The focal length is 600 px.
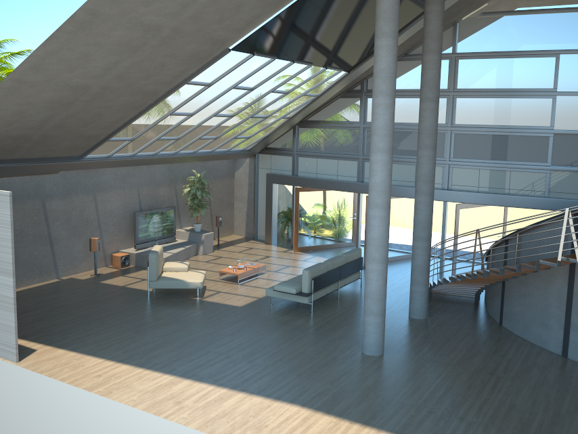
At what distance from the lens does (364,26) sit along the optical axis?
41.3ft

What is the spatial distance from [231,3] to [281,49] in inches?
104

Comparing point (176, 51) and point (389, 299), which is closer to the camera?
point (176, 51)

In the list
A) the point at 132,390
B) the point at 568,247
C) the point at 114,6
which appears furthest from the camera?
the point at 568,247

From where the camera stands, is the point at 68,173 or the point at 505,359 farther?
the point at 68,173

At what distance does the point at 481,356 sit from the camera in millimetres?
10379

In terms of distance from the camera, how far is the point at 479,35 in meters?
14.8

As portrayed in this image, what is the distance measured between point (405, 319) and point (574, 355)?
3218mm

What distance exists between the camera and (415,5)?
1259 cm

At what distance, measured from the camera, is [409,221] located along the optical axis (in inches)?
690

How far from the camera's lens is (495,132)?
48.7 feet

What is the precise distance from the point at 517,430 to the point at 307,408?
2.79 metres

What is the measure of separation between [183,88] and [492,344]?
25.1 ft

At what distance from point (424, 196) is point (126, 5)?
659 centimetres

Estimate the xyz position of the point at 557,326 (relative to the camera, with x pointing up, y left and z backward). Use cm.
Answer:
(-191, -471, -1049)

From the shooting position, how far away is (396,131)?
53.4 feet

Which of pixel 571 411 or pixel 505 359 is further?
pixel 505 359

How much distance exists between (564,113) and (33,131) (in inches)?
460

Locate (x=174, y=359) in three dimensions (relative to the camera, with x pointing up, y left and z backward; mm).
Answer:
(-2349, 1885, -10026)

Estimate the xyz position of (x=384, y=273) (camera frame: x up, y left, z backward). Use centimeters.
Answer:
(-96, -162, -1014)

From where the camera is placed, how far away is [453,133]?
1539cm

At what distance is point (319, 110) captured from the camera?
1772cm

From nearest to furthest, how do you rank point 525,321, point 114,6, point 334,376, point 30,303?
point 114,6 < point 334,376 < point 525,321 < point 30,303
